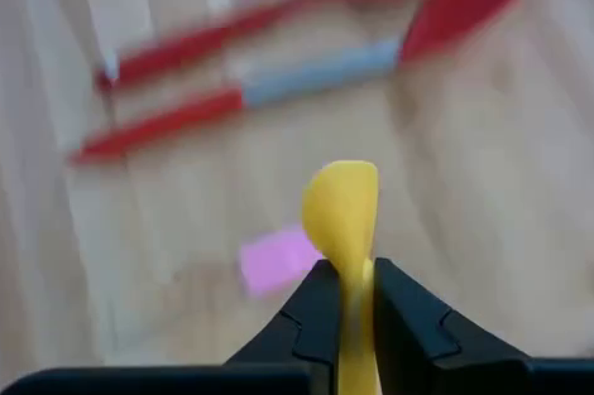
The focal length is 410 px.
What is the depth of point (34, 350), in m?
0.261
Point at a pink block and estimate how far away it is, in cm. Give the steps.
Pixel: (281, 256)
Edges: (267, 235), (288, 282)
Size in the image = √((288 − 267)² + (282 − 235)²) = 51 px
Actual size ≈ 3.2 cm
Distance = focal length × actual size / size in the image = 410 × 3.2 / 51 = 25.7 cm
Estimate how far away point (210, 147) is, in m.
0.279
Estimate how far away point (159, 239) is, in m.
0.269
